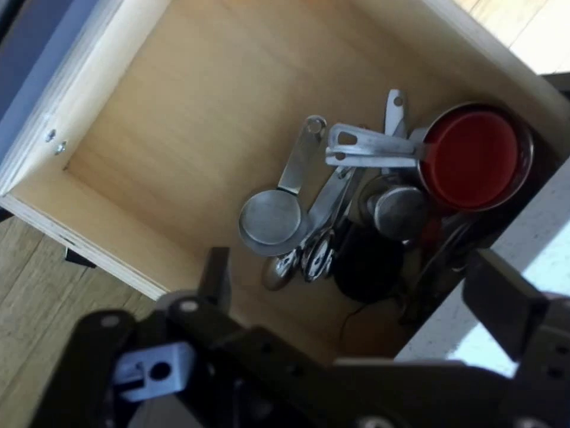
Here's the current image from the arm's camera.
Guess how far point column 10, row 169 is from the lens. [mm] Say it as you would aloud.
Two hundred sixty-four millimetres.
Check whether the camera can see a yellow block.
No.
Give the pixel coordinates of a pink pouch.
Not in frame.
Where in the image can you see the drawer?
column 212, row 95
